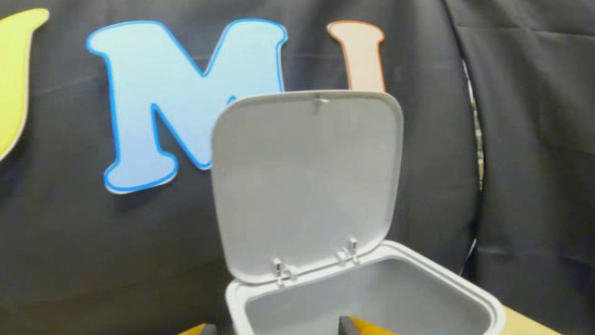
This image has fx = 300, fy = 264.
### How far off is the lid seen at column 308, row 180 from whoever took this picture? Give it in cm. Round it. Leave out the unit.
29

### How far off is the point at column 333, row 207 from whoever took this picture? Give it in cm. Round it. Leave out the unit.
31

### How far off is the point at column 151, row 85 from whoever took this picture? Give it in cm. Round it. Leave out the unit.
36

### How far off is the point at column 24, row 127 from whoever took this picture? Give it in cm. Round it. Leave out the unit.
27

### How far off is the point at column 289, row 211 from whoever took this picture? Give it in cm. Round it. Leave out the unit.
29

